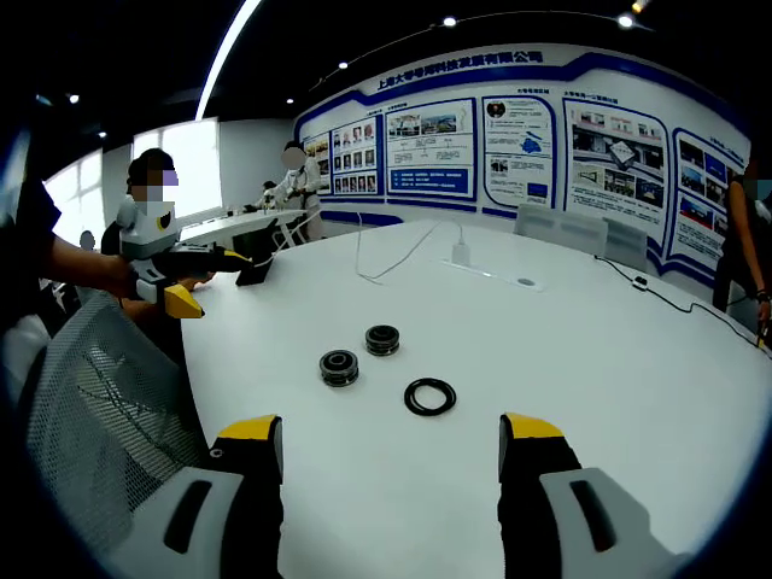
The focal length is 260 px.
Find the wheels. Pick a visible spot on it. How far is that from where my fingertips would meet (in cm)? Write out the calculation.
Where the fingertips would meet: pixel (398, 415), depth ≈ 12.5 cm
Wheels: pixel (339, 368), depth ≈ 24.9 cm
Forward = object depth - fingertip depth = 24.9 - 12.5 = 12.4 cm
Right of the fingertips ≈ -5.6 cm
Down from the fingertips ≈ 0.9 cm
Total distance = sqrt(forward^2 + right^2 + down^2) = sqrt(12.4^2 + (-5.6)^2 + 0.9^2) = 13.6 cm
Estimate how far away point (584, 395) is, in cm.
20.9
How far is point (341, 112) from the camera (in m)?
2.852
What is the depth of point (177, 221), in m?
2.893
